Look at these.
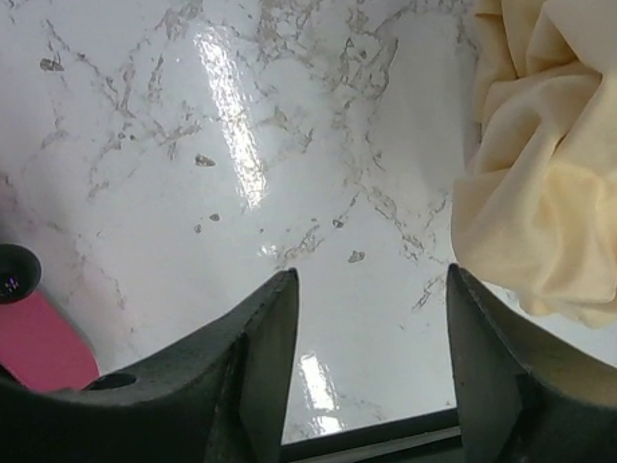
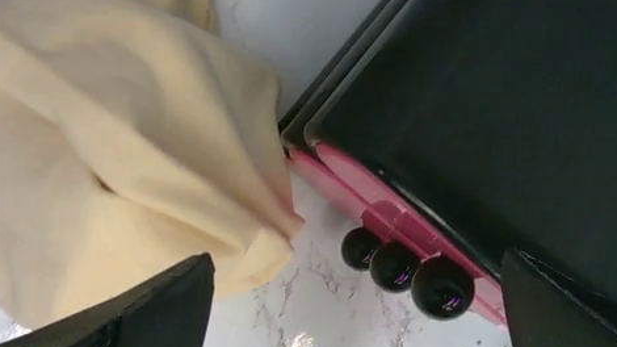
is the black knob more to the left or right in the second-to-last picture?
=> left
